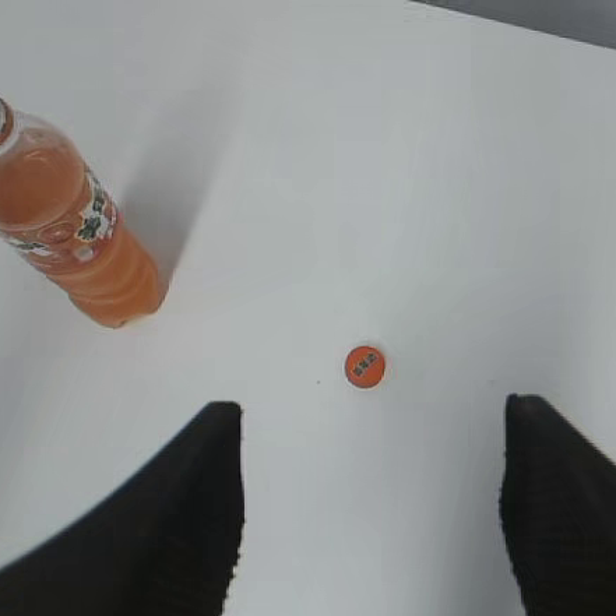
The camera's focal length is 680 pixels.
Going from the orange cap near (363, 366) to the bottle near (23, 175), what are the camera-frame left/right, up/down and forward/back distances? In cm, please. Left 15.9 cm, up 10.6 cm, back 16.2 cm.
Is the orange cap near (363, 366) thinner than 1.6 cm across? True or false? False.
